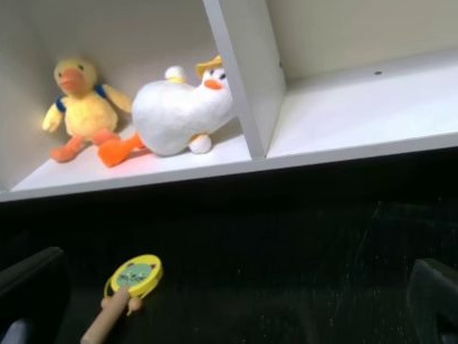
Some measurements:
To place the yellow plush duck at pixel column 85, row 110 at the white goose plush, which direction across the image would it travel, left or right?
right
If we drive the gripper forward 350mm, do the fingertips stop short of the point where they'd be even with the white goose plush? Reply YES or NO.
NO
